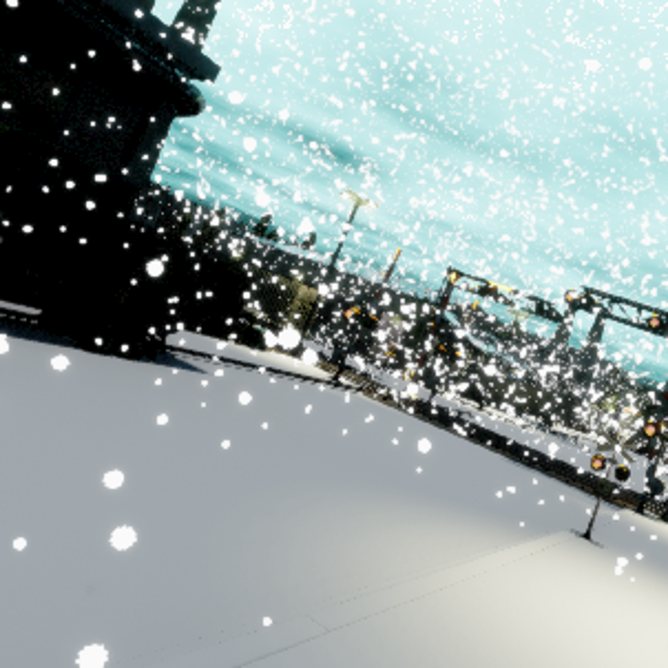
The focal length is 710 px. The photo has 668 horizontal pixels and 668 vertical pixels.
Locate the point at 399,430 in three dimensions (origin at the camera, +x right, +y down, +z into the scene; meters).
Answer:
(2.71, 3.54, 26.99)

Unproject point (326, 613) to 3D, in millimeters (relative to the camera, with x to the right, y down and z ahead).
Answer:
(26, 3029, 8237)

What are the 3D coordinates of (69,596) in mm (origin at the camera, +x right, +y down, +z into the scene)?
(-2357, 2426, 7580)

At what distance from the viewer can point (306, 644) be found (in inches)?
293

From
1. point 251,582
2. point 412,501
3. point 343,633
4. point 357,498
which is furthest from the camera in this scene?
point 412,501

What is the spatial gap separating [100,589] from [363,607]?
9.39 feet

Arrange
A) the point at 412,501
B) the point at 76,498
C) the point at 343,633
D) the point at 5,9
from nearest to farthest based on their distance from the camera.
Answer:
the point at 343,633 < the point at 76,498 < the point at 412,501 < the point at 5,9

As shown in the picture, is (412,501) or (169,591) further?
(412,501)

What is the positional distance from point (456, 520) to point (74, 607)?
10.7 m

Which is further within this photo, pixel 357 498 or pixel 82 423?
pixel 357 498

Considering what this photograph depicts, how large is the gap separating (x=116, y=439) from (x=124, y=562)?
5091mm

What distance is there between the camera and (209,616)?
317 inches

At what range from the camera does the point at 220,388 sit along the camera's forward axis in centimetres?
2330

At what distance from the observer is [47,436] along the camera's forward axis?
12.3 m

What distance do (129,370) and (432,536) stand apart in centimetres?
1015

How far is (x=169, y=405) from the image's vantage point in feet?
58.8

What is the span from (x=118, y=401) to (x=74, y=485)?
6.09 metres

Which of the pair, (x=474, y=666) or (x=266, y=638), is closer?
(x=266, y=638)

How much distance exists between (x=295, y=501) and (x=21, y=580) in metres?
6.39

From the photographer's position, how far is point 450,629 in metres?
9.06

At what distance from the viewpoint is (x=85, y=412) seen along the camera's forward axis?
48.0ft

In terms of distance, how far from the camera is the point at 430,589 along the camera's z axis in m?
10.2

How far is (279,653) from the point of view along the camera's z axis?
7096 mm
